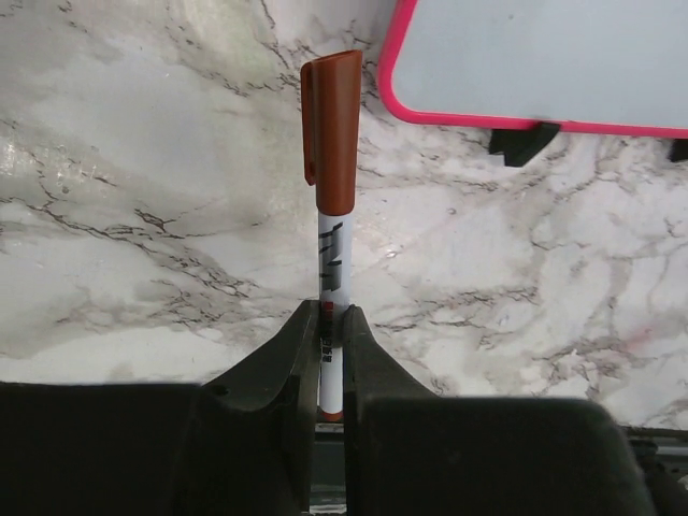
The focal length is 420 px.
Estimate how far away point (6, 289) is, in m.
0.19
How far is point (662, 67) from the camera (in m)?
0.20
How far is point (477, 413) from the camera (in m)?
0.03
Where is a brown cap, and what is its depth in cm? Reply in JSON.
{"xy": [330, 80], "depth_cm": 9.7}
